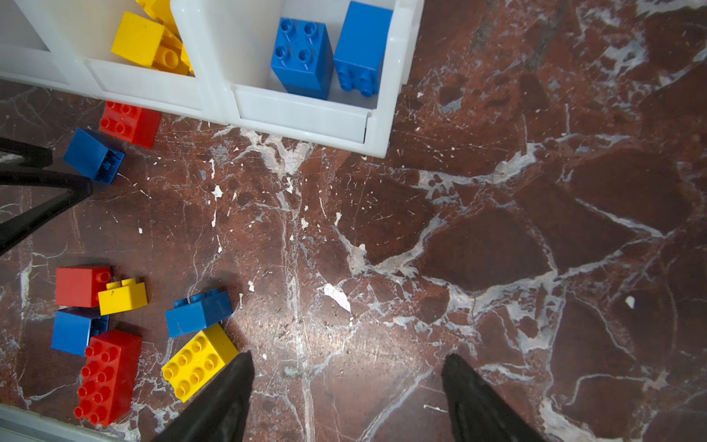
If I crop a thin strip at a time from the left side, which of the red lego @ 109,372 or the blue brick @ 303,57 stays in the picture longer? the blue brick
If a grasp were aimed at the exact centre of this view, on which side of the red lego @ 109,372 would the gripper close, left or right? right
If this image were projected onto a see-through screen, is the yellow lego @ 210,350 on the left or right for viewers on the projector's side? left
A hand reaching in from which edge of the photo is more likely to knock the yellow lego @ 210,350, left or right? left
